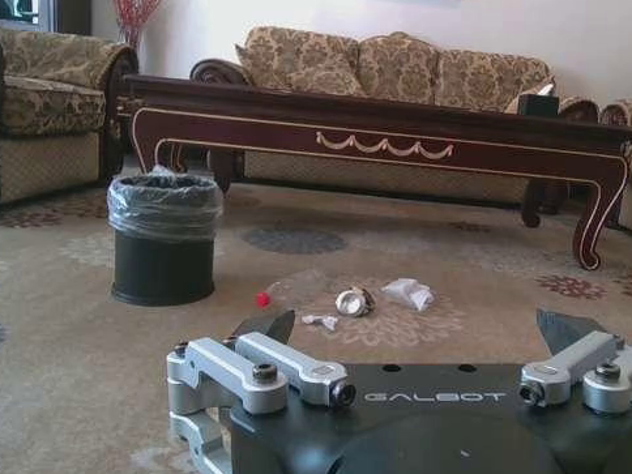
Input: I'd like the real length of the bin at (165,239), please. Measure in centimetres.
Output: roughly 31.7 centimetres
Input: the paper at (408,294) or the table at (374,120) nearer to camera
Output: the paper
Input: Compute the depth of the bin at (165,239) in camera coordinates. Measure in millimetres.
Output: roughly 1103 millimetres
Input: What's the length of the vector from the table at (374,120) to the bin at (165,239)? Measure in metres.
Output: roughly 0.809 metres
